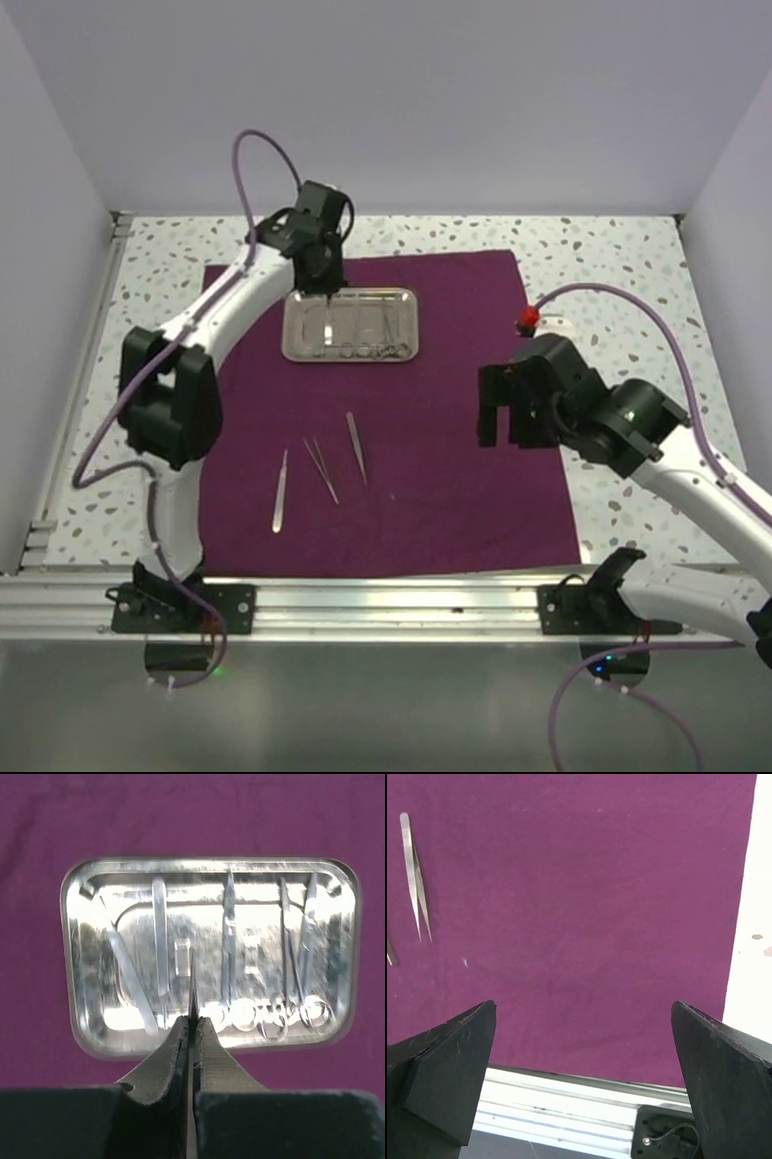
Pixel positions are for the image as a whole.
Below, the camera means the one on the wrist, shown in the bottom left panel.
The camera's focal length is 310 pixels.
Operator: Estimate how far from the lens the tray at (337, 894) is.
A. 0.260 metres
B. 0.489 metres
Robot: A
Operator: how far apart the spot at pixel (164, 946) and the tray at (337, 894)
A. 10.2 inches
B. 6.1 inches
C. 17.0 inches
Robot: B
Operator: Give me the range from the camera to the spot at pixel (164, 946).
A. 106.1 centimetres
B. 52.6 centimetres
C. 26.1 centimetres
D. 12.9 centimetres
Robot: C
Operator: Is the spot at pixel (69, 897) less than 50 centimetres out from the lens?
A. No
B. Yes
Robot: B
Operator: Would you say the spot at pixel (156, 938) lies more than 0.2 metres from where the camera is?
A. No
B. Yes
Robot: B
